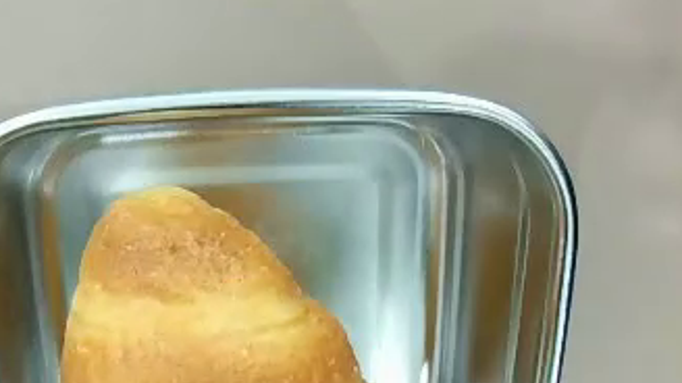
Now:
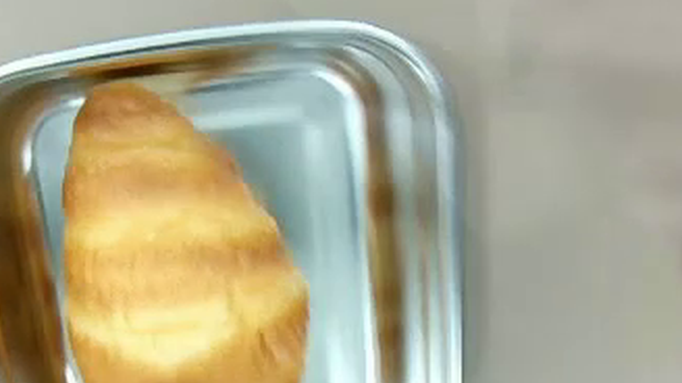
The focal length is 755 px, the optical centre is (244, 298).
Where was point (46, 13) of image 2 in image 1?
[79, 21]
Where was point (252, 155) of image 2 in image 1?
[309, 212]
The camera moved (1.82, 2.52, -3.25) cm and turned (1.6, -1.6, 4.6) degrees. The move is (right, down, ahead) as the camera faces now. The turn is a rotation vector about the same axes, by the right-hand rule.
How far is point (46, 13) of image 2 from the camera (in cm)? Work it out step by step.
In image 1: (79, 21)
Lens distortion: too large to triangulate
Depth ≈ 20.8 cm
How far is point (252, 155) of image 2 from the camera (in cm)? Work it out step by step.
In image 1: (309, 212)
Lens distortion: small
Without the rotation = (309, 212) rotated by (-1.6, 1.6, -4.6) degrees = (324, 227)
Disparity in x = 324 − 252 = 72 px
Pixels from centre = 324 − 244 = 80 px
Depth = (focal length × move right − pixels from centre × move ahead) ÷ disparity = (755 × 1.82 − 80 × (-3.25)) ÷ 72 = (1374.1 − (-260)) ÷ 72 = 1634.1 ÷ 72 = 22.7 cm
